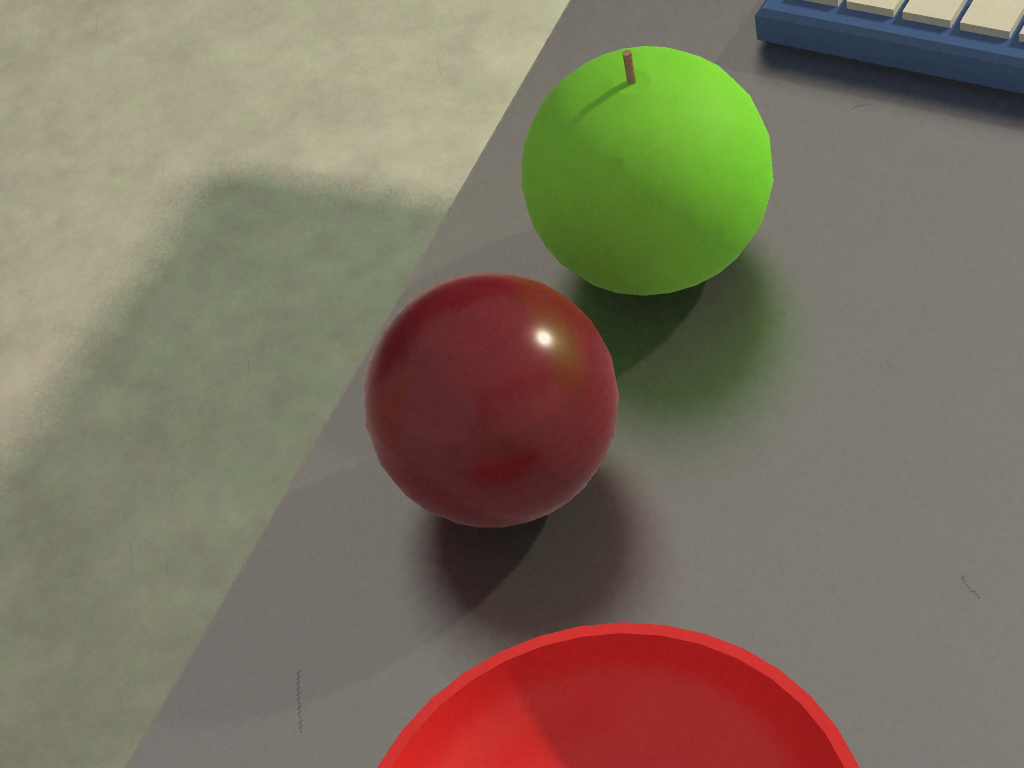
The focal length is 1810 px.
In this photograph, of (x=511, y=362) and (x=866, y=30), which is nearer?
(x=511, y=362)

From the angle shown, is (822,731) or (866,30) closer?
(822,731)

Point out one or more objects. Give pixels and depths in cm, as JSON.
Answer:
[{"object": "ball", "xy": [491, 400], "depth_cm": 44.2}]

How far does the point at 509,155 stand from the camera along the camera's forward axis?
590 mm

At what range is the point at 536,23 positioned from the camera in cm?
174.1

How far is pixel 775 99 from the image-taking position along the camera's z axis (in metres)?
0.585

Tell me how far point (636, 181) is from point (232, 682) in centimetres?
17.1

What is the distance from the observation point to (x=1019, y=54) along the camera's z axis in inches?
21.95

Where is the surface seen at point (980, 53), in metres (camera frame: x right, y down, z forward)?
(0.145, -0.102, 0.562)

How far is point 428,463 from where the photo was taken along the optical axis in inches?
17.72

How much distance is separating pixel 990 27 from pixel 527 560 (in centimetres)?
22.9

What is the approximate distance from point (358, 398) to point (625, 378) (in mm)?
79

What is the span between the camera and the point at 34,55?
1.855m

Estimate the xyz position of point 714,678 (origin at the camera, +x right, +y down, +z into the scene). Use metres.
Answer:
(0.047, 0.069, 0.423)

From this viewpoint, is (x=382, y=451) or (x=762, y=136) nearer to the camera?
(x=382, y=451)

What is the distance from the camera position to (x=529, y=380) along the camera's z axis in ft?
1.457

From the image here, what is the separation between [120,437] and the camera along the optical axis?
1475mm

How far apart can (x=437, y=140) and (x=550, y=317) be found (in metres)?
1.217
